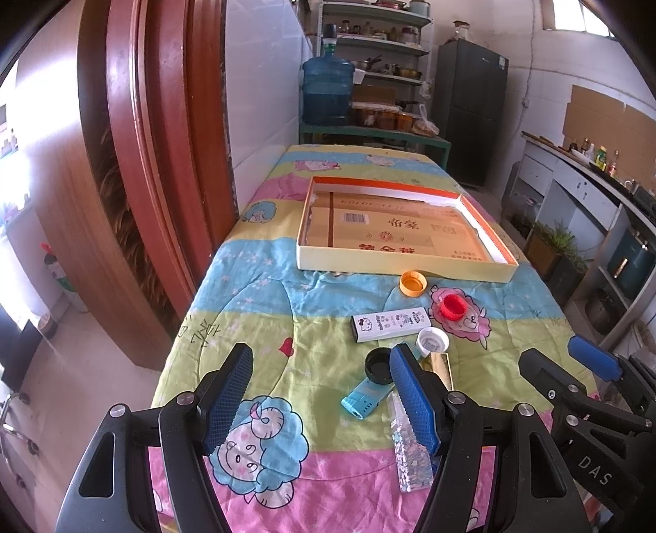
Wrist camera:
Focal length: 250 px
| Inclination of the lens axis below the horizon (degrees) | 40 |
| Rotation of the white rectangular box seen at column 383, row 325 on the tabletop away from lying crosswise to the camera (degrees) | 9 |
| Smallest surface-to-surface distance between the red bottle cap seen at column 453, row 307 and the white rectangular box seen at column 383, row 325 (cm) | 2 |
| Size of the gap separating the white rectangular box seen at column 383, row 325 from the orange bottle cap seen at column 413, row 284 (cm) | 3 |
